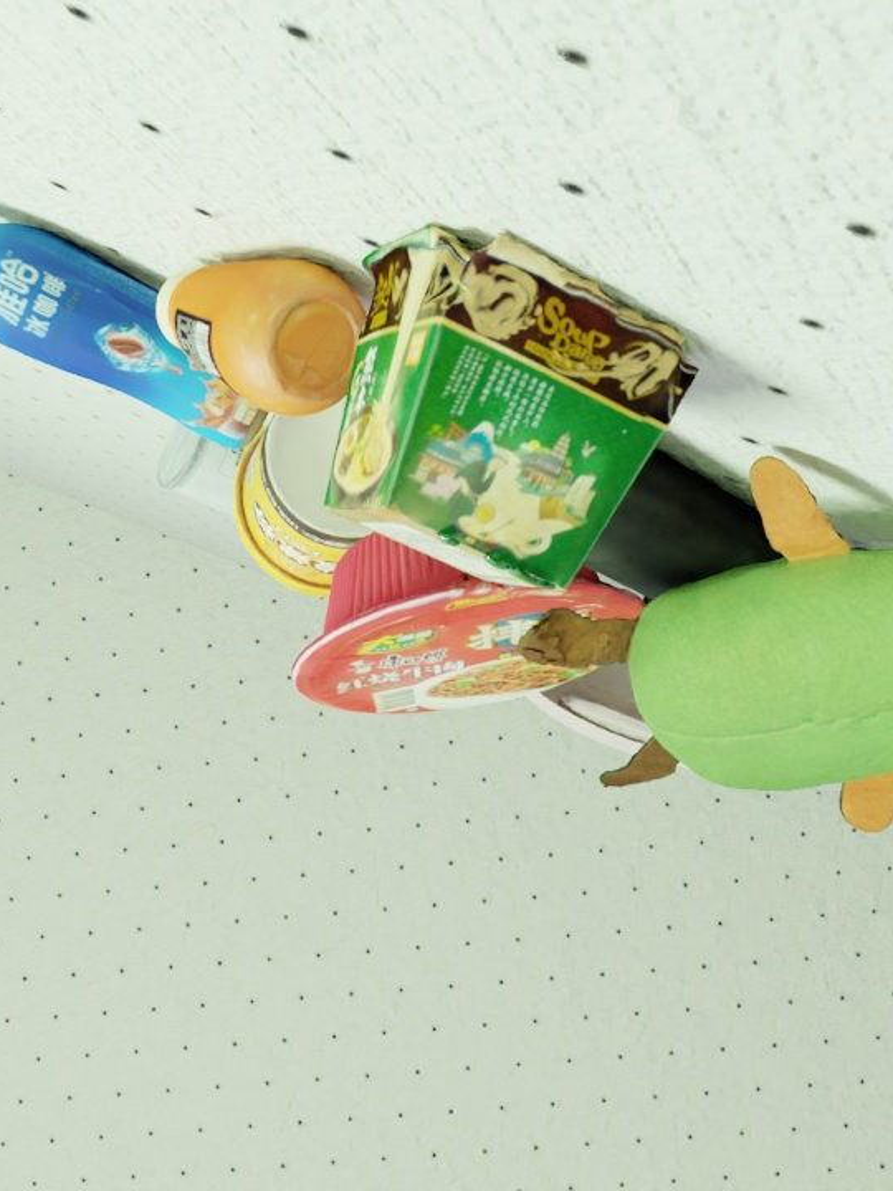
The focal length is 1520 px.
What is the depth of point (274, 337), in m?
0.658
